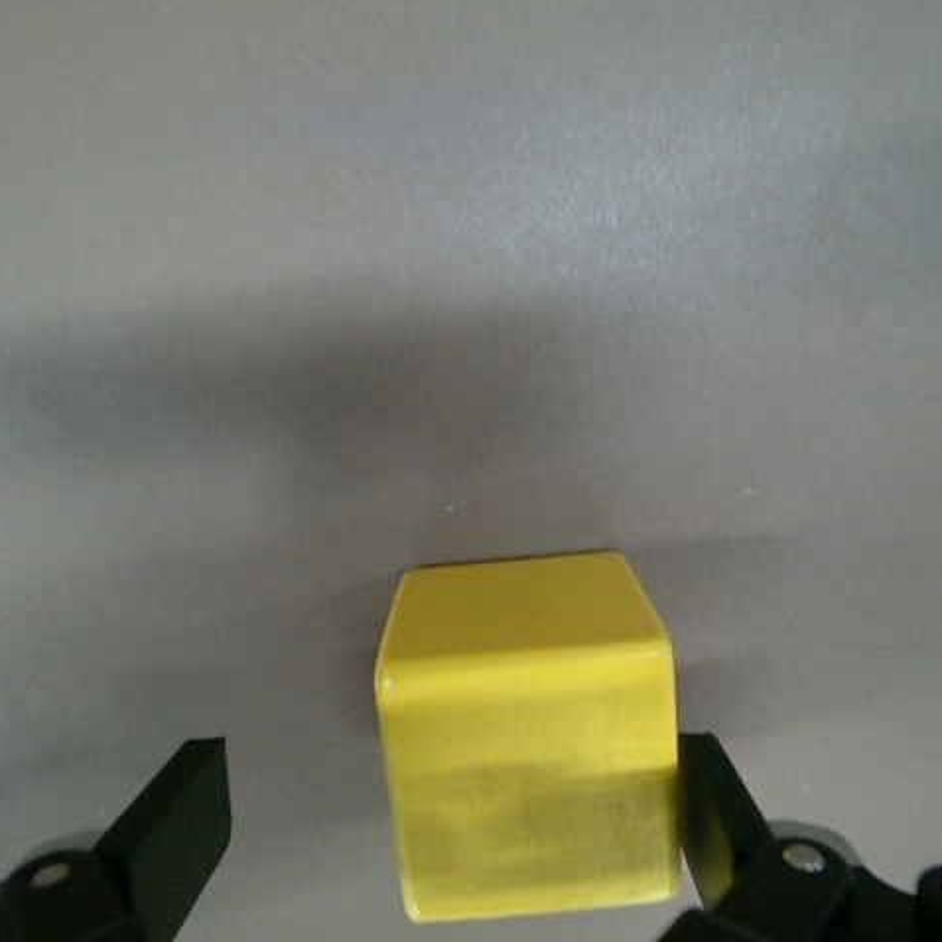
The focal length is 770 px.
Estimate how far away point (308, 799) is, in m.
0.180
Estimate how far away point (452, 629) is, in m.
0.140
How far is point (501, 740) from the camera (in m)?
0.128
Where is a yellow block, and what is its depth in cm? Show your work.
Location: (523, 671)
Edge pixels: (385, 748), (675, 723)
Size in pixels = sqrt((675 - 385)^2 + (748 - 723)^2) = 291 px
True size ≈ 4.9 cm
Distance from the camera = focal length * true size / size in pixels = 770 * 4.9 / 291 = 13.0 cm
